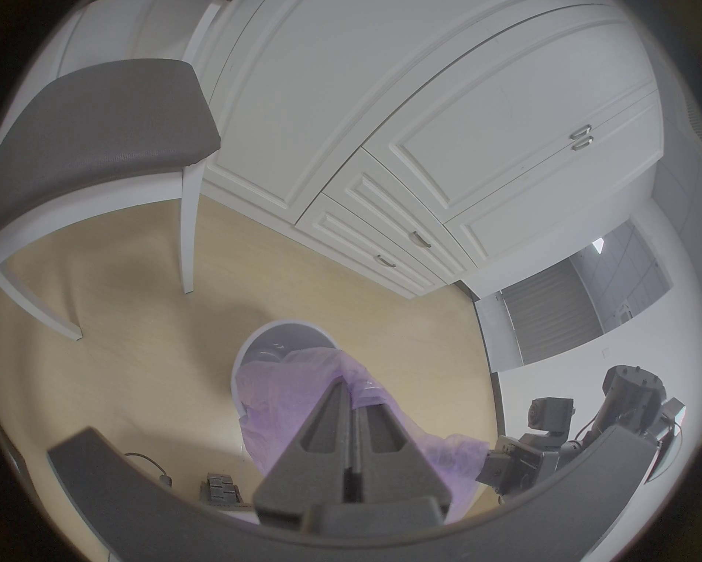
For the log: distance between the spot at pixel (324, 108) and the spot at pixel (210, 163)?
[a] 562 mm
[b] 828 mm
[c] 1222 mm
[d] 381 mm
[d] 381 mm

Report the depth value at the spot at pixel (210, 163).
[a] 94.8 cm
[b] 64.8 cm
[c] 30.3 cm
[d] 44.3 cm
[d] 44.3 cm

